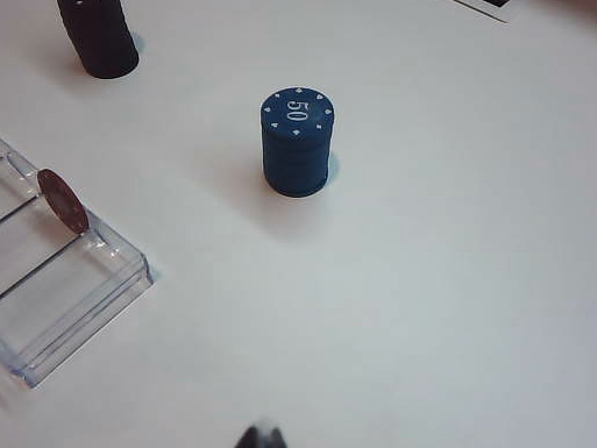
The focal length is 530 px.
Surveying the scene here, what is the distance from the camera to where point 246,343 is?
0.26 m

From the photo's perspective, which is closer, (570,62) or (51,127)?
(51,127)

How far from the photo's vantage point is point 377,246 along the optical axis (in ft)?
0.97

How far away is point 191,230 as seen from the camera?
30.1 cm

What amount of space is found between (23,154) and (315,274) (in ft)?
0.65

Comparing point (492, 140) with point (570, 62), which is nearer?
point (492, 140)

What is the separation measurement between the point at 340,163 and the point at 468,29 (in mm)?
179

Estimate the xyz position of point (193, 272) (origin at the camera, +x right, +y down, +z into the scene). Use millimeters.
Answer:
(-56, 26, 284)

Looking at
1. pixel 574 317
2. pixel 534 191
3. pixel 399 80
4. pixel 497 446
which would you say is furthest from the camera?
pixel 399 80

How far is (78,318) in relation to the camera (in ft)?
0.88

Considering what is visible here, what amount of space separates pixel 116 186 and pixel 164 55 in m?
0.13

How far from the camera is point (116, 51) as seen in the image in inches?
14.37

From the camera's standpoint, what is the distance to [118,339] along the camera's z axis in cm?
26.2

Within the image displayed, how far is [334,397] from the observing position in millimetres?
246

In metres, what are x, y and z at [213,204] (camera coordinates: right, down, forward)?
(-0.050, -0.012, 0.311)

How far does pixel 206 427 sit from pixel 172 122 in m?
0.20

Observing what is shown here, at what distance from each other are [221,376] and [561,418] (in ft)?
0.52

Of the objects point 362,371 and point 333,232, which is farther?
point 333,232

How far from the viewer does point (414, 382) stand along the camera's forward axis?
9.85 inches

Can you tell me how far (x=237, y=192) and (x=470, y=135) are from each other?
15.8cm

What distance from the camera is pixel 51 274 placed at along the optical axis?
0.928 feet

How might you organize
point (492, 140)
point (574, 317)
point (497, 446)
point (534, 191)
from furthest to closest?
point (492, 140) → point (534, 191) → point (574, 317) → point (497, 446)

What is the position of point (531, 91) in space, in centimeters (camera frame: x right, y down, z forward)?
(16.6, -9.4, 37.4)
